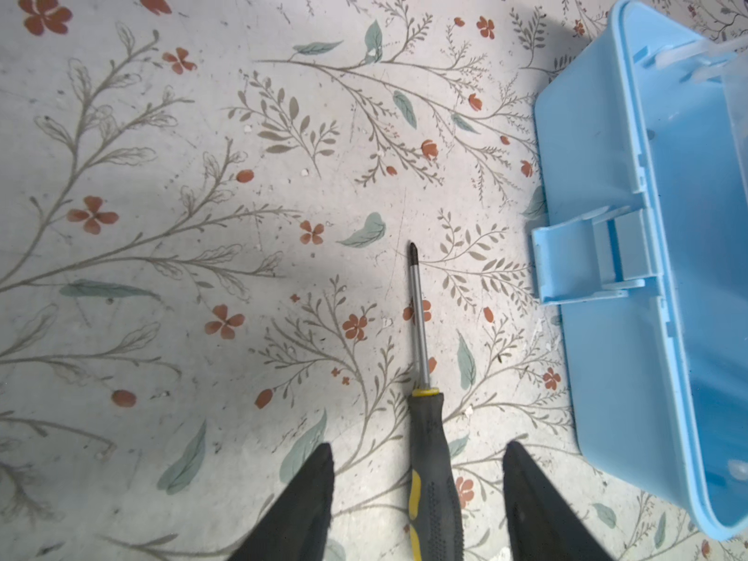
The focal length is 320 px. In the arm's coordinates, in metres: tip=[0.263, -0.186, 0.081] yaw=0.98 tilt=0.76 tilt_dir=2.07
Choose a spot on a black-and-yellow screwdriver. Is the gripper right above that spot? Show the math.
Black-and-yellow screwdriver: pixel (434, 505)
Spot straight below the gripper: (358, 416)
Offset right in the picture ≈ 0.031 m
Offset up in the picture ≈ -0.035 m
Picture right, in the arm's axes = (cos(yaw), sin(yaw)) = (cos(0.98), sin(0.98)) = (0.557, 0.830)
Picture up, in the arm's axes = (-sin(yaw), cos(yaw)) = (-0.830, 0.557)
Move = offset right · picture right + offset up · picture up = 0.031 · (0.557, 0.830) + (-0.035) · (-0.830, 0.557) = (0.046, 0.006) m
Goal = tip + move = (0.263, -0.186) + (0.046, 0.006) = (0.309, -0.180) m
Distance to move = √(0.046² + 0.006²) = 0.046 m
Lined up (within 0.02 m)? 0.046 ≥ 0.02, so no
